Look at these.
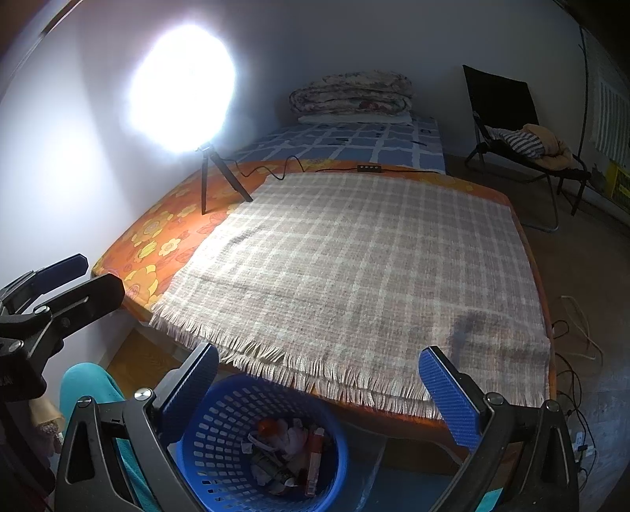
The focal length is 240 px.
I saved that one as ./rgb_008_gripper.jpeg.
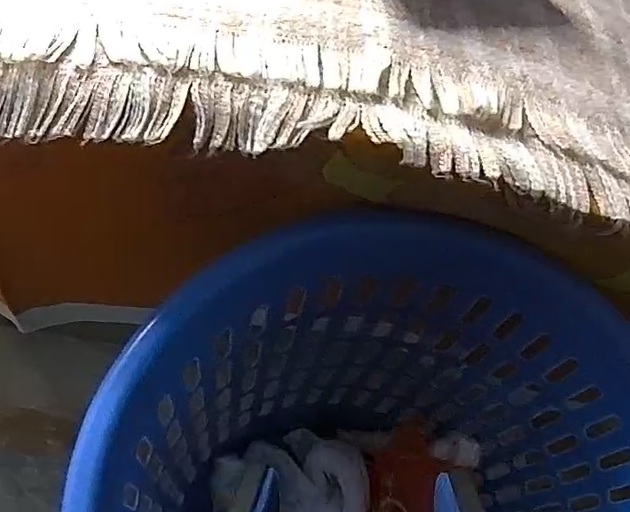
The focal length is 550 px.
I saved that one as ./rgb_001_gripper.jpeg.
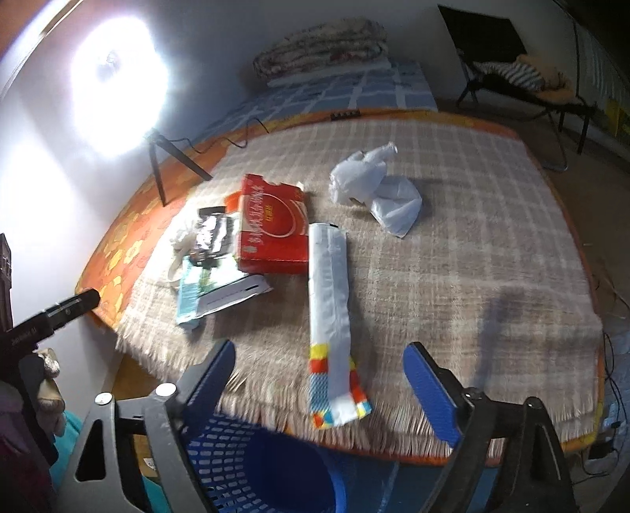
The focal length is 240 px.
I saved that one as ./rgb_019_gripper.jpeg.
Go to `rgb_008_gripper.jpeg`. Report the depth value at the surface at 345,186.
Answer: 56.3 cm
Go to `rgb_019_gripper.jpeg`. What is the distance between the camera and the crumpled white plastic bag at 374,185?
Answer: 26.0 cm
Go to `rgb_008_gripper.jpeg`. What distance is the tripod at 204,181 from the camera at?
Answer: 54.6 cm
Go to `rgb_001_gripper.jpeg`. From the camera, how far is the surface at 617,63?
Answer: 22.7 cm
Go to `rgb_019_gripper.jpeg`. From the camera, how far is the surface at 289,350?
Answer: 21.7 cm
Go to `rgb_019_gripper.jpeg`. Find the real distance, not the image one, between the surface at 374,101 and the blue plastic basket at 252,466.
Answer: 96.5 cm
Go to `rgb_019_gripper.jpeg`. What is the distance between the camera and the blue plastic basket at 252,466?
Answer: 36.4 cm
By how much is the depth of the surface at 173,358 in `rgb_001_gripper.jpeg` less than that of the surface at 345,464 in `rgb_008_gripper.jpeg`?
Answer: 5.0 cm
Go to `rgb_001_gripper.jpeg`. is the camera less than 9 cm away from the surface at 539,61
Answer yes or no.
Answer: No
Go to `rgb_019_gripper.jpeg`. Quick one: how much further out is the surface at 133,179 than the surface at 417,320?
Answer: 48.3 cm
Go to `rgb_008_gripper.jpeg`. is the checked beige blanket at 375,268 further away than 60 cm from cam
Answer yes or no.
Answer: No
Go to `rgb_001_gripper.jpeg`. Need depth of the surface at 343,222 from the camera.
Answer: 19.5 cm
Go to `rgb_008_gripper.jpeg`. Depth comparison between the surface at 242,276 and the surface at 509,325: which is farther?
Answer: The surface at 242,276
